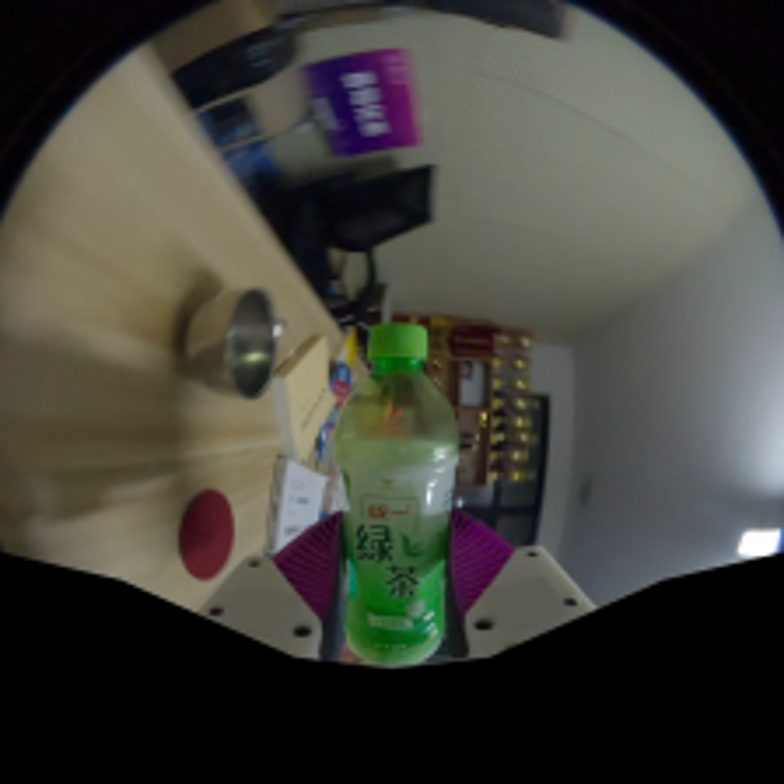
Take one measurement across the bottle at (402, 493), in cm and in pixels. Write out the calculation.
Actual size ≈ 4.1 cm
Edge pixels: (348, 493), (453, 493)
Size in pixels = 453 - 348 = 105 px
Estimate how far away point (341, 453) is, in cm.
11.3
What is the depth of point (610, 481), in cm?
250.2
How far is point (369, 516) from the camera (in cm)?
10.9
